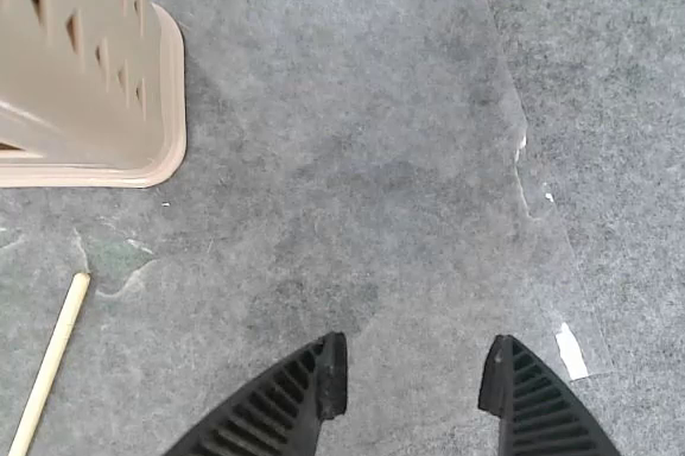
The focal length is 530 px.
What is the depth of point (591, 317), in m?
0.241
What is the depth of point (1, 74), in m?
0.108
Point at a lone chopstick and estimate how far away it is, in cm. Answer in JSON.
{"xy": [48, 384], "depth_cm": 21.1}
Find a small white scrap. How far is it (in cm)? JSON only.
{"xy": [570, 350], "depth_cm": 24.0}
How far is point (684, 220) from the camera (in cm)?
24.7
